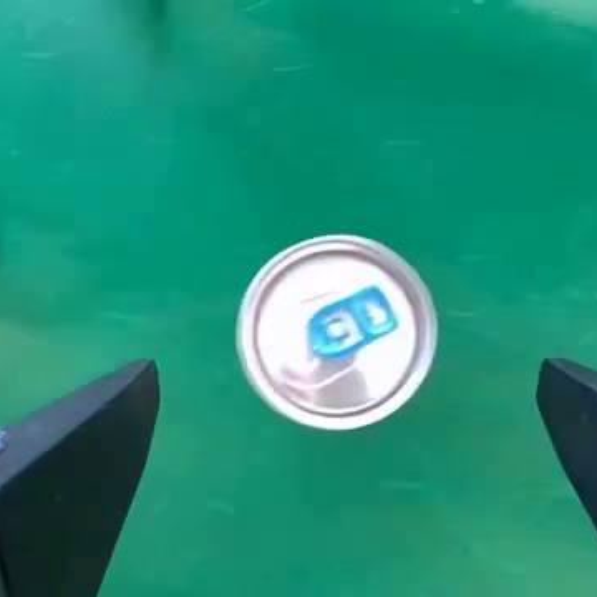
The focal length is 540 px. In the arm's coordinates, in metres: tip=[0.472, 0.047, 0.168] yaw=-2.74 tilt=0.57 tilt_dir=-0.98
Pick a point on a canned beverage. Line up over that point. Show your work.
Canned beverage: at (337, 329)
Going straight down, the gripper lands at: (367, 394)
Offset right in the image ~ -0.008 m
Offset up in the image ~ 0.017 m
Image right, in the arm's axes = (cos(yaw), sin(yaw)) = (cos(-2.74), sin(-2.74)) = (-0.920, -0.391)
Image up, in the arm's axes = (-sin(yaw), cos(yaw)) = (0.391, -0.920)
Move = offset right * image right + offset up * image up = -0.008 * (-0.920, -0.391) + 0.017 * (0.391, -0.920) = (0.014, -0.013) m
New position = tip + move = (0.472, 0.047) + (0.014, -0.013) = (0.486, 0.034) m
Length of the move = sqrt(0.014**2 + (-0.013)**2) = 0.019 m
Lined up before the move (within 0.02 m)? 0.019 < 0.02, so yes
